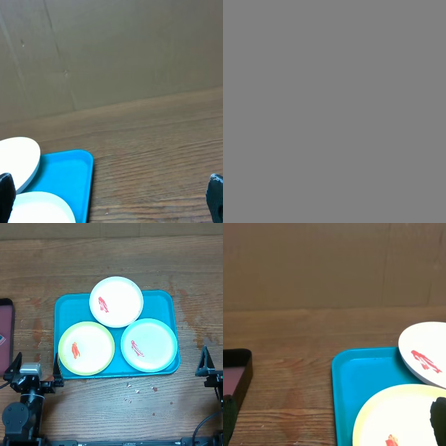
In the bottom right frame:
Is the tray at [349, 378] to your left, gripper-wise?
No
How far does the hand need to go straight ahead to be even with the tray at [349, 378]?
Roughly 0.209 metres
